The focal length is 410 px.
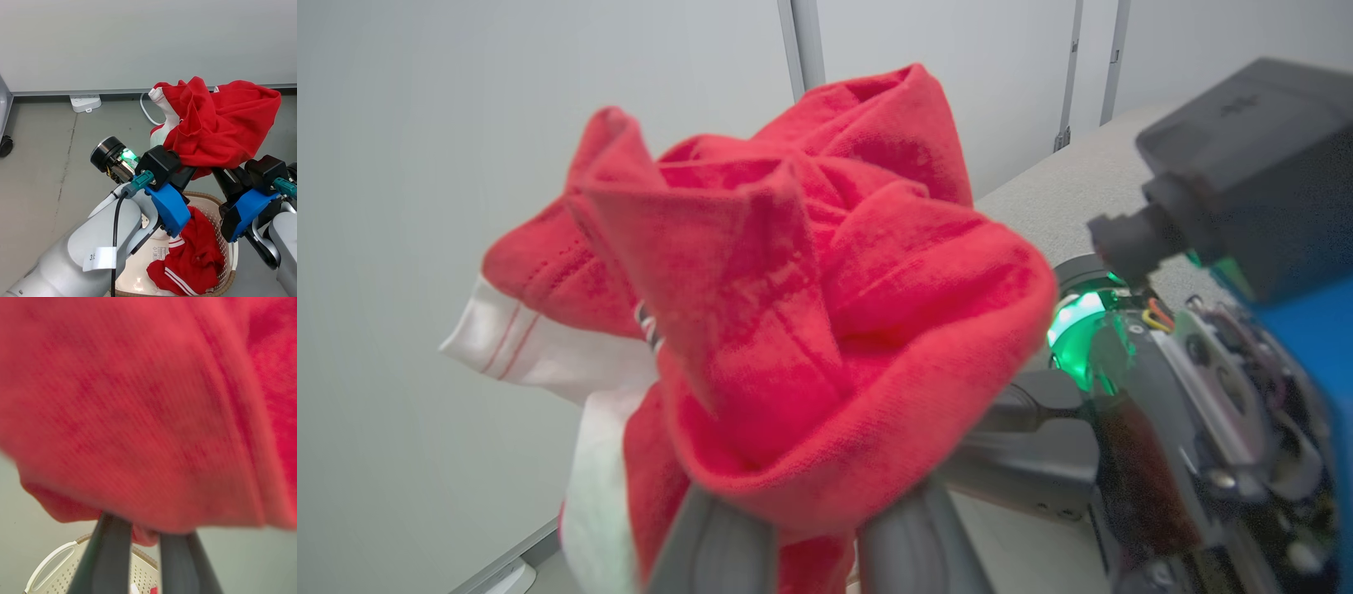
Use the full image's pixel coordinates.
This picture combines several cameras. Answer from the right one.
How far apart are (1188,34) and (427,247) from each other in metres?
1.68

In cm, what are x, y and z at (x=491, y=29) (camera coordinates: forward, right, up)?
(39.4, -34.5, 26.2)

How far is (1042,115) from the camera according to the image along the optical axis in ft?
4.11

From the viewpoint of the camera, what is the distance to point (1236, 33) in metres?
0.94

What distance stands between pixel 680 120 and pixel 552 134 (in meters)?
0.16

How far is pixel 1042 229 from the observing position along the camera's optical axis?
1.690 ft

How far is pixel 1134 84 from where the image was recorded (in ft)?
3.89

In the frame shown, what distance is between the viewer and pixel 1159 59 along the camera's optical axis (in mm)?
1135

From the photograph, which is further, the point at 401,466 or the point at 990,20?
the point at 990,20

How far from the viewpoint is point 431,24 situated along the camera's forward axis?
36.2cm

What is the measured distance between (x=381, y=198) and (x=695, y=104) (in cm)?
36.0

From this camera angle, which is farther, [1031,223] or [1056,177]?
[1056,177]

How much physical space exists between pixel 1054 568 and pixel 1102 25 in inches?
54.72

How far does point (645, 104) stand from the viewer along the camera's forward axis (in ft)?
1.69

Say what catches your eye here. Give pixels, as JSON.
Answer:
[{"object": "fabric", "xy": [826, 313]}]

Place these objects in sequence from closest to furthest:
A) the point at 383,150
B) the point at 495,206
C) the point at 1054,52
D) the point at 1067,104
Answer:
1. the point at 383,150
2. the point at 495,206
3. the point at 1054,52
4. the point at 1067,104

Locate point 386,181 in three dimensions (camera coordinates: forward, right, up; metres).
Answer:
(0.376, -0.439, 0.103)

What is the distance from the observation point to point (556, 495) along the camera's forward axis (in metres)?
0.59
